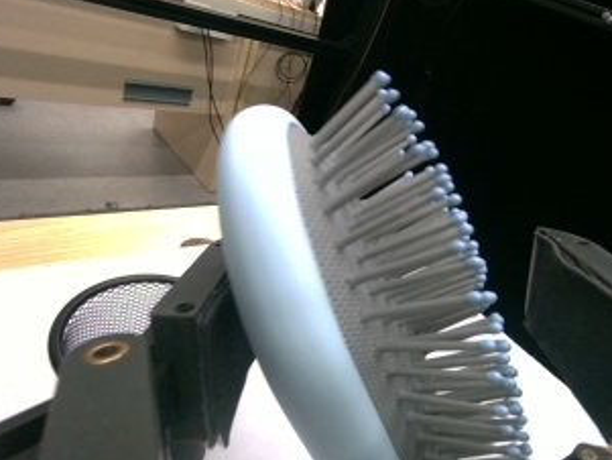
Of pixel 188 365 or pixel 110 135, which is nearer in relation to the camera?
pixel 188 365

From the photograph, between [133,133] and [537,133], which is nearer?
[537,133]

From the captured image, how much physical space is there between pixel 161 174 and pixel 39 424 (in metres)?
1.810

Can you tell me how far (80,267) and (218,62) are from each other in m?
1.231

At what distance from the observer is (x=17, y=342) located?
0.314 metres

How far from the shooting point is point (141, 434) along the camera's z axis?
56 millimetres

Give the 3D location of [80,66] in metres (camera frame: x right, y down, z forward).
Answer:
(-0.620, -0.453, 1.292)

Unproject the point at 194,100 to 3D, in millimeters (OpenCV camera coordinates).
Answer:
(-370, -433, 1530)

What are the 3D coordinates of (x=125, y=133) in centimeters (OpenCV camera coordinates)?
(-76.4, -41.2, 197.2)

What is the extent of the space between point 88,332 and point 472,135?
50.67 inches

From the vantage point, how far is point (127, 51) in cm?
132.5

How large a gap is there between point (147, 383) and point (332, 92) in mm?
1417

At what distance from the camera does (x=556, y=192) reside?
110.8 cm

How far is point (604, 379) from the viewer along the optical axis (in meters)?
0.078

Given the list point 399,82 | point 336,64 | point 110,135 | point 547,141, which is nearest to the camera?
point 547,141

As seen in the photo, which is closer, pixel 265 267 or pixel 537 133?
pixel 265 267

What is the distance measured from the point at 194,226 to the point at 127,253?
88 millimetres

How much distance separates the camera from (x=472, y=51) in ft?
4.177

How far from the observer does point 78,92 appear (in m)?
1.338

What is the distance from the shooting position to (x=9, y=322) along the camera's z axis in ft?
1.067

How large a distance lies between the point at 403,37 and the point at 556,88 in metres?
0.505

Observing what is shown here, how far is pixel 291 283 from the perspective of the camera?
0.074m

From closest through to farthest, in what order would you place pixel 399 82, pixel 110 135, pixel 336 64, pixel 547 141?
pixel 547 141 → pixel 336 64 → pixel 399 82 → pixel 110 135
